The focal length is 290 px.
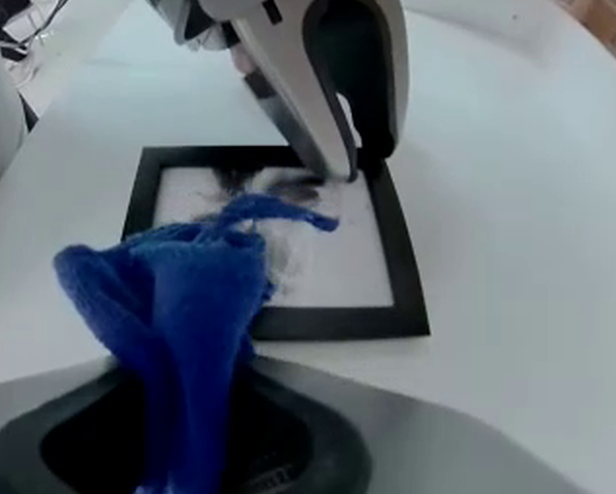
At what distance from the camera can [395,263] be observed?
0.533 feet

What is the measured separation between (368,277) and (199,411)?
10.5 cm

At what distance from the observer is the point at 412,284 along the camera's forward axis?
16.0cm

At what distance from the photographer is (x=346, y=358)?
0.474 ft

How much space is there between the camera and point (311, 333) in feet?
0.45

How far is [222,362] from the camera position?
8.0cm

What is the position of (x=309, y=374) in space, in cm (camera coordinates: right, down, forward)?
(0.2, 3.8, 9.1)

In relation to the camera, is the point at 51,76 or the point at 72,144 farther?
the point at 51,76

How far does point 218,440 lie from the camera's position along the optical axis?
7.8 cm

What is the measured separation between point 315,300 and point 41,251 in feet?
0.50

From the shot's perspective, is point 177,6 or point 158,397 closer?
point 158,397

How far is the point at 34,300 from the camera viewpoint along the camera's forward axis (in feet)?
0.36

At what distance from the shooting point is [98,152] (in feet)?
0.51

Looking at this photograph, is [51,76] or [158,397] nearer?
[158,397]

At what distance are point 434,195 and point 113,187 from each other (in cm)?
20.6

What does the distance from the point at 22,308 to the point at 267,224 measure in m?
0.14

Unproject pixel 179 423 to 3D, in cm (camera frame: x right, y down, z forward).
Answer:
(-3.2, 5.2, 7.5)
